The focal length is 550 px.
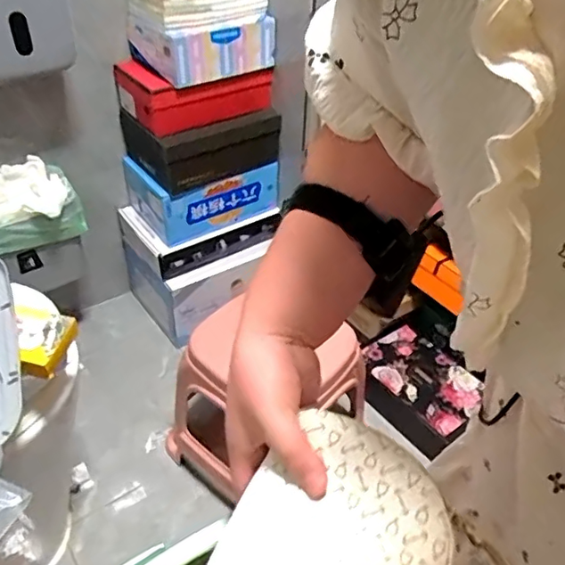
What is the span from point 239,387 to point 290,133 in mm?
1101

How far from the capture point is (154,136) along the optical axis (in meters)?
1.163

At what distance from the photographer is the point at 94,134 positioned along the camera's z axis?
1.333 metres

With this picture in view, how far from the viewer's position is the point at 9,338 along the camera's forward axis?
2.209 feet

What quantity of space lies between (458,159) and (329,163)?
149 mm

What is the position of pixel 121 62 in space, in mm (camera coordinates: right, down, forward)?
(-370, -504, 1249)

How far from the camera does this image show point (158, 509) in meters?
1.097

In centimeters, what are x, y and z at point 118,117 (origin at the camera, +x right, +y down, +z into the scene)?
(-40.8, -41.0, 135.2)

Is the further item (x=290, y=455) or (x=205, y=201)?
(x=205, y=201)

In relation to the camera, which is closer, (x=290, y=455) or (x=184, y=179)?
(x=290, y=455)

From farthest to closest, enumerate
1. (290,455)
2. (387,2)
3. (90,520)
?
(90,520) → (290,455) → (387,2)

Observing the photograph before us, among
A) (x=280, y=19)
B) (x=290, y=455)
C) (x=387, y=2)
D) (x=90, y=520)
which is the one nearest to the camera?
(x=387, y=2)

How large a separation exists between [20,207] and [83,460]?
546 mm

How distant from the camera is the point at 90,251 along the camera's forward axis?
1693 millimetres

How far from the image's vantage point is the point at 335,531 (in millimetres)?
321

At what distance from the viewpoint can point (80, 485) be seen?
3.636 feet

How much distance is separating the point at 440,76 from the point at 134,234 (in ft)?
4.016

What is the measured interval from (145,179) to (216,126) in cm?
20.6

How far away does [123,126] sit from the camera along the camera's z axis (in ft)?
4.359

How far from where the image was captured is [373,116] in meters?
0.355

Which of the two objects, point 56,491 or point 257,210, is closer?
point 56,491

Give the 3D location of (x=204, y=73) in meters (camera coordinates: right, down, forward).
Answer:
(-0.166, -0.444, 1.159)

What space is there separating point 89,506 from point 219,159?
785mm
